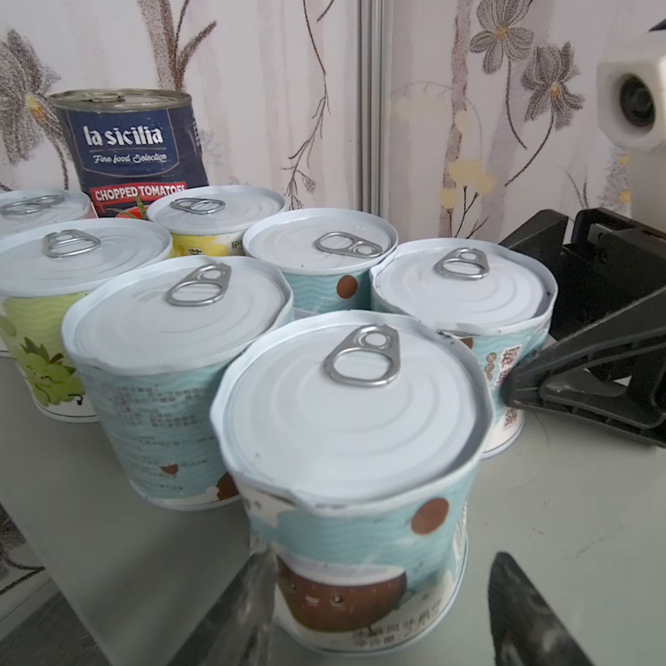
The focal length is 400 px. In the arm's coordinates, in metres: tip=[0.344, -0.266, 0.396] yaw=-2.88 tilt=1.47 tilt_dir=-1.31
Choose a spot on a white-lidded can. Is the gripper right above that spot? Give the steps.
White-lidded can: at (352, 411)
Going straight down, the gripper lands at: (376, 566)
Offset right in the picture ≈ -0.005 m
Offset up in the picture ≈ 0.026 m
Picture right, in the arm's axes = (cos(yaw), sin(yaw)) = (cos(-2.88), sin(-2.88)) = (-0.966, -0.259)
Picture up, in the arm's axes = (-sin(yaw), cos(yaw)) = (0.259, -0.966)
Move = offset right · picture right + offset up · picture up = -0.005 · (-0.966, -0.259) + 0.026 · (0.259, -0.966) = (0.012, -0.024) m
New position = tip + move = (0.344, -0.266) + (0.012, -0.024) = (0.356, -0.290) m
Length of the move = √(0.012² + (-0.024)²) = 0.027 m
Lined up (within 0.02 m)? 0.027 ≥ 0.02, so no
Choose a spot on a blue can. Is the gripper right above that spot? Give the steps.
Blue can: at (129, 129)
Going straight down, the gripper lands at: (376, 566)
Offset right in the picture ≈ -0.132 m
Offset up in the picture ≈ 0.188 m
Picture right, in the arm's axes = (cos(yaw), sin(yaw)) = (cos(-2.88), sin(-2.88)) = (-0.966, -0.259)
Picture up, in the arm's axes = (-sin(yaw), cos(yaw)) = (0.259, -0.966)
Move = offset right · picture right + offset up · picture up = -0.132 · (-0.966, -0.259) + 0.188 · (0.259, -0.966) = (0.176, -0.147) m
New position = tip + move = (0.344, -0.266) + (0.176, -0.147) = (0.520, -0.413) m
Length of the move = √(0.176² + (-0.147)²) = 0.229 m
Lined up (within 0.02 m)? 0.229 ≥ 0.02, so no
